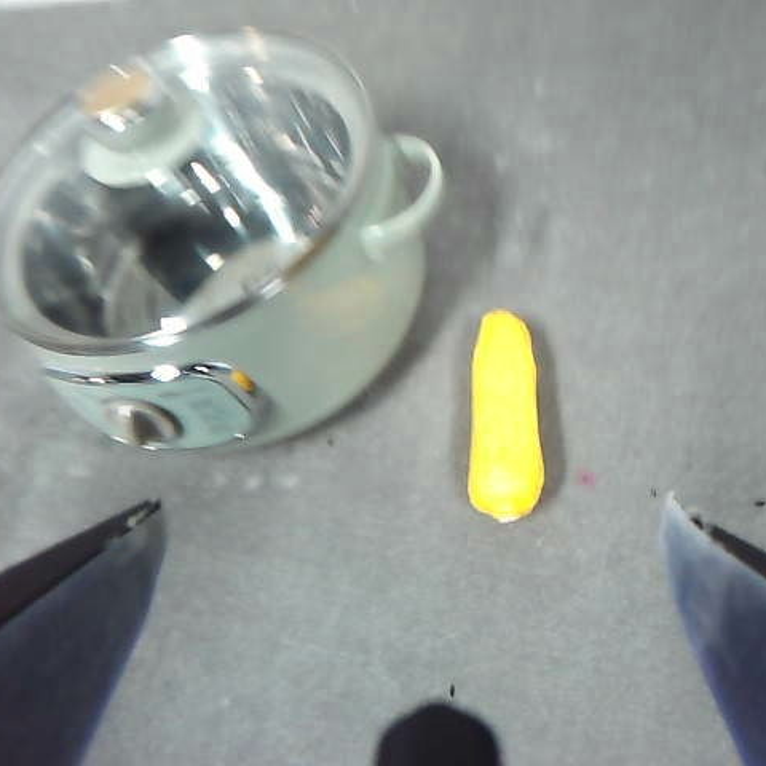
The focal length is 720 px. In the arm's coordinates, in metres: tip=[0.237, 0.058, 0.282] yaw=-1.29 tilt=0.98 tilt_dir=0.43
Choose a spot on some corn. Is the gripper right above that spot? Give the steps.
Corn: pixel (505, 415)
Where the gripper would land: (543, 758)
Gap right in the image: about -0.004 m
Gap up in the image: about 0.163 m
Image right, in the arm's axes = (cos(yaw), sin(yaw)) = (cos(-1.29), sin(-1.29)) = (0.277, -0.961)
Image up, in the arm's axes = (-sin(yaw), cos(yaw)) = (0.961, 0.277)
Move = gap right * image right + gap up * image up = -0.004 * (0.277, -0.961) + 0.163 * (0.961, 0.277) = (0.156, 0.049) m
Target = tip + move = (0.237, 0.058) + (0.156, 0.049) = (0.393, 0.107) m
Length of the move = sqrt(0.156^2 + 0.049^2) = 0.164 m
Lined up (within 0.02 m)? 0.164 >= 0.02, so no
